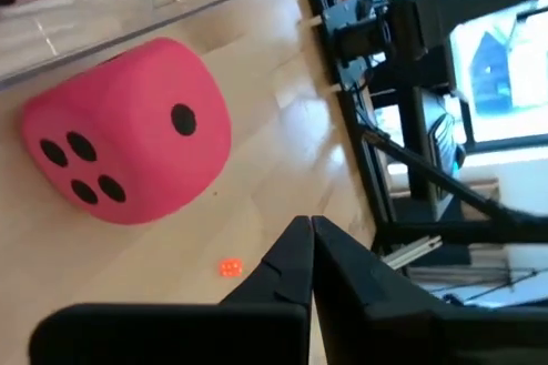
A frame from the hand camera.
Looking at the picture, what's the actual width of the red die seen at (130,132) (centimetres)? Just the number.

11.3

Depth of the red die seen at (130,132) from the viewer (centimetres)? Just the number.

17.3

